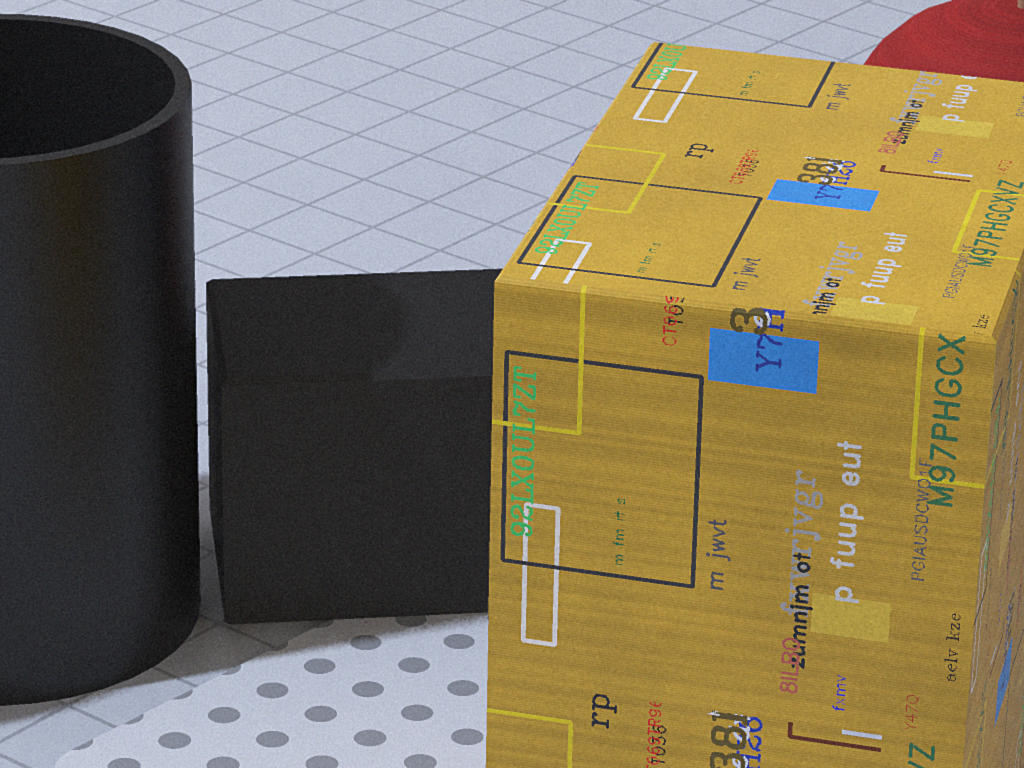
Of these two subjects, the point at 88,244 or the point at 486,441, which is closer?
the point at 88,244

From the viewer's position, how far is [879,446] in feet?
1.88

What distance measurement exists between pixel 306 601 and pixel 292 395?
1.77 inches

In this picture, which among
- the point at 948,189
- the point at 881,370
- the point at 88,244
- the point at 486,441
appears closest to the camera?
the point at 881,370

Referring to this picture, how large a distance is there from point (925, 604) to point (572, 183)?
0.09 meters

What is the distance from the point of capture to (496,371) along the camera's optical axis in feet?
1.92

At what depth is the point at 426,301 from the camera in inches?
31.33

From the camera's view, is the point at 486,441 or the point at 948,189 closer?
the point at 948,189

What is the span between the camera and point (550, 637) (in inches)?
23.63

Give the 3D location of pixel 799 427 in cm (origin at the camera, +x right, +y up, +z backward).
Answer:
(4.1, -0.6, -57.5)

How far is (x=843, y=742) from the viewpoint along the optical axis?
59.5cm

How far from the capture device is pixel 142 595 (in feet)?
2.50

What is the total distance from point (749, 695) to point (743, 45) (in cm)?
50.7

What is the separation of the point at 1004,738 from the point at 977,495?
3.56 inches

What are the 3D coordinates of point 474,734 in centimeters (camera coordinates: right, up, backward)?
(-0.7, -6.6, -75.0)

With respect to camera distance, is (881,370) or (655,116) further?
(655,116)

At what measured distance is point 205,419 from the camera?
87.0 centimetres

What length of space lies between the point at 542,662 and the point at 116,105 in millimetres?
215

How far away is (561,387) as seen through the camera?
1.910 feet

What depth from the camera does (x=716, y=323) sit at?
0.57 m

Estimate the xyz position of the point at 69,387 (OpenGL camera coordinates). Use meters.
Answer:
(-0.081, -0.001, -0.734)

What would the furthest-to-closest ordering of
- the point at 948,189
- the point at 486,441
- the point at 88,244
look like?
the point at 486,441 > the point at 88,244 > the point at 948,189

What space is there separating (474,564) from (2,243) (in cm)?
12.4
